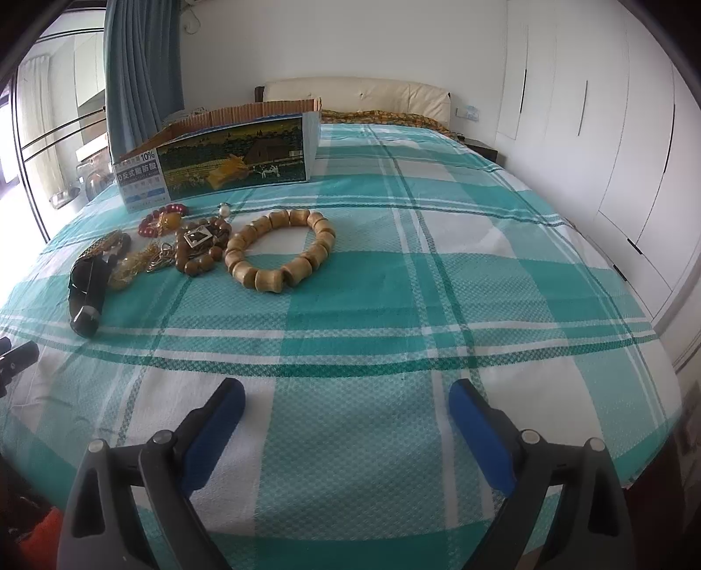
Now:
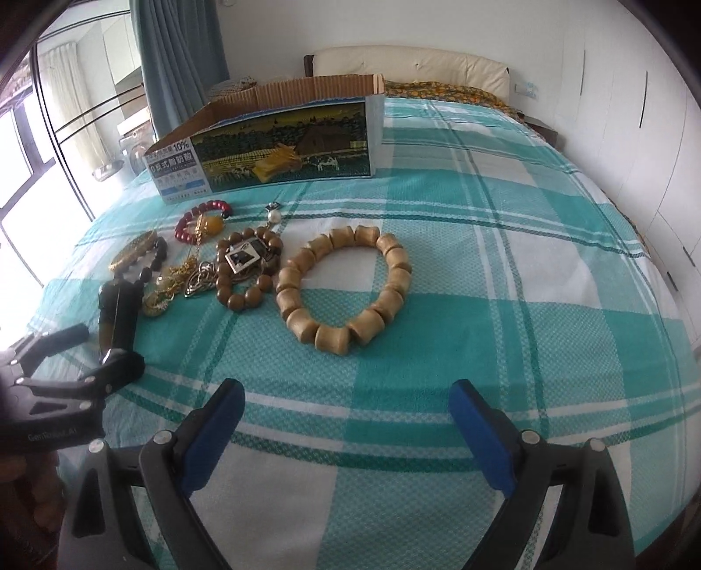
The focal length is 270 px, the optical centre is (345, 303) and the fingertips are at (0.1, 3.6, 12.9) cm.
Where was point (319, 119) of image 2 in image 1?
[264, 133]
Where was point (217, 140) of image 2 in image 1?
[179, 151]
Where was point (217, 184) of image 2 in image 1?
[175, 192]
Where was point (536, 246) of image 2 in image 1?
[448, 219]
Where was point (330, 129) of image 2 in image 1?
[273, 141]
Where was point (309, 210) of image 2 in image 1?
[253, 206]
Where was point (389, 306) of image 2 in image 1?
[316, 254]
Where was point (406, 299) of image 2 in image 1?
[330, 254]
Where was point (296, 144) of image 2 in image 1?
[245, 155]
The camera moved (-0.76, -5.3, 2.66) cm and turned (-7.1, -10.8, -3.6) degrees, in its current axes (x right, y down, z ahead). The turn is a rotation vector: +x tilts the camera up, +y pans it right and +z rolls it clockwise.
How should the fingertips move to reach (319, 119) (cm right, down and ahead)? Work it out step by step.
In image 1: (264, 133)
Lens distortion: too large to triangulate
Estimated depth: about 20.0 cm
Right of the camera: about -2.3 cm
Down from the camera: about -16.4 cm
From the fingertips = (right, down, depth) - fingertips = (-2.3, -16.4, 20.0) - (0.1, 3.6, 12.9) = (-2.4, -20.0, 7.1) cm
If I closed now, would that point be between the fingertips? no
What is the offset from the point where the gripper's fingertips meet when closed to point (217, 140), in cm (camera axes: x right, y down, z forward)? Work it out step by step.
In image 1: (179, 151)
Lens distortion: too large to triangulate
Estimated depth: about 21.3 cm
Right of the camera: about -12.9 cm
Down from the camera: about -16.4 cm
From the fingertips = (right, down, depth) - fingertips = (-12.9, -16.4, 21.3) - (0.1, 3.6, 12.9) = (-13.0, -20.0, 8.4) cm
If I closed now, would that point be between the fingertips? no
